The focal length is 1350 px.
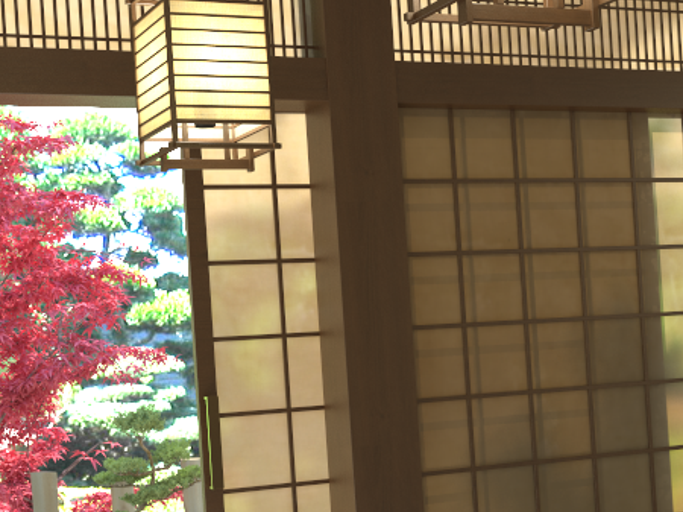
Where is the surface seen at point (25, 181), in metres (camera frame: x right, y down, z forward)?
(-2.46, -0.58, 10.43)

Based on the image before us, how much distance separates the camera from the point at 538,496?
4746mm

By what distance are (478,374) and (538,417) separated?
11.3 inches

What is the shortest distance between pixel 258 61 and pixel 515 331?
2.28 meters

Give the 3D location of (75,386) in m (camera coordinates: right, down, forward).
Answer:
(-2.08, 1.02, 10.41)

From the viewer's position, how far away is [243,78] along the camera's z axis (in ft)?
8.94

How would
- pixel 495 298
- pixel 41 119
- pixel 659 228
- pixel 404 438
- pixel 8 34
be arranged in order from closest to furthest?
1. pixel 8 34
2. pixel 404 438
3. pixel 495 298
4. pixel 659 228
5. pixel 41 119

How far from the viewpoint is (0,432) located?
301 inches

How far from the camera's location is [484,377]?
15.4 feet

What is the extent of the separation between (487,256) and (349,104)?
75cm

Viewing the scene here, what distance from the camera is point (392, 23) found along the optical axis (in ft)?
15.0

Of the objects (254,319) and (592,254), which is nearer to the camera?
(254,319)

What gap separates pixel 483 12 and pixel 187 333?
361 inches

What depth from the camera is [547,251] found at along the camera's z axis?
4859 millimetres

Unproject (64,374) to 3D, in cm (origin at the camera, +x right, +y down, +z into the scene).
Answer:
(-147, 63, 707)

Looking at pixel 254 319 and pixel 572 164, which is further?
pixel 572 164

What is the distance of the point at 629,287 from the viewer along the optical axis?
5.01 metres

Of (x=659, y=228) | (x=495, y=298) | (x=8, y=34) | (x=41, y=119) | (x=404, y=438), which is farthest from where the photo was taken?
(x=41, y=119)

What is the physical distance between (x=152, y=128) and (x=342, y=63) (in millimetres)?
1784

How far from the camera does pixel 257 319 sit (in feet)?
14.7

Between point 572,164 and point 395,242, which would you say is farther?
point 572,164

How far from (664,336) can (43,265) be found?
4018 millimetres

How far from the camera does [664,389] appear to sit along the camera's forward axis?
5.04m
